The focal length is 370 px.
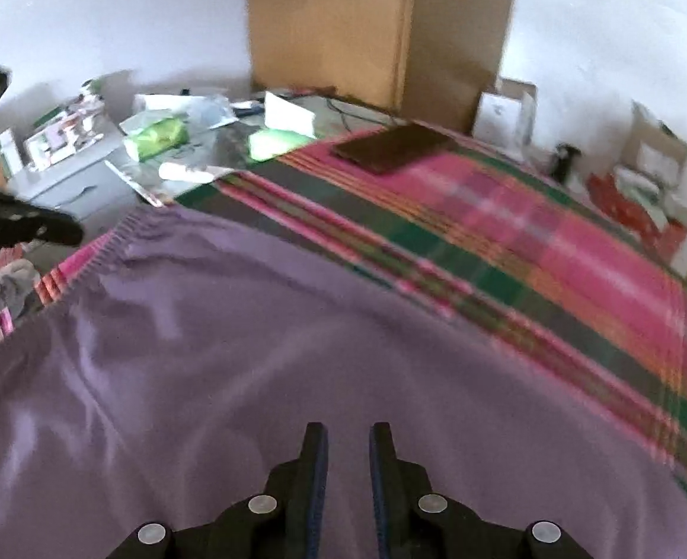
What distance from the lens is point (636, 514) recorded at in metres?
0.130

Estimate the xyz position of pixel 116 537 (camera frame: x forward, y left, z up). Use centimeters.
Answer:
(11.7, 11.2, -11.7)

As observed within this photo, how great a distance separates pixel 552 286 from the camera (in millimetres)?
269

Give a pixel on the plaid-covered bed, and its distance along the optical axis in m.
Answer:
[562,262], 0.293 m

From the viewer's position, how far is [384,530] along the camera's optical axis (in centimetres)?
6.6

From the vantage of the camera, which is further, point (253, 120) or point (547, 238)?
point (253, 120)

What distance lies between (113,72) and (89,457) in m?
1.423

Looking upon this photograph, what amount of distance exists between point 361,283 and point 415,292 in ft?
0.143

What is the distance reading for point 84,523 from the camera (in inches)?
4.71

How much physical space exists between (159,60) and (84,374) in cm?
141.2

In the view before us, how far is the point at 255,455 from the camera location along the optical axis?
15.7 centimetres

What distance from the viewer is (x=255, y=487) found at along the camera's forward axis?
145mm

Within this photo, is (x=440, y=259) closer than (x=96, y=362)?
No

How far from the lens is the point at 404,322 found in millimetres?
218

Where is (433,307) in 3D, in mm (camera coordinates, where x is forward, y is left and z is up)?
(246, -62, -18)

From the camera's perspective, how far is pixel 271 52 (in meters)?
1.219

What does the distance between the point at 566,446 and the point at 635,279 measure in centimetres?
23.0

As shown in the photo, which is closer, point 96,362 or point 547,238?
point 96,362
